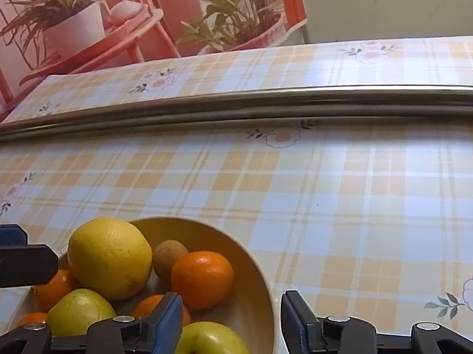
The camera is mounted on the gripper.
> Viewed in portrait after an anticlockwise quarter-turn, does the lemon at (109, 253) lie toward the bottom or top?
Bottom.
> If the lemon were shoved straight away from the tangerine at (203, 275), which way would it slide in the camera's view, right or left?
Left.
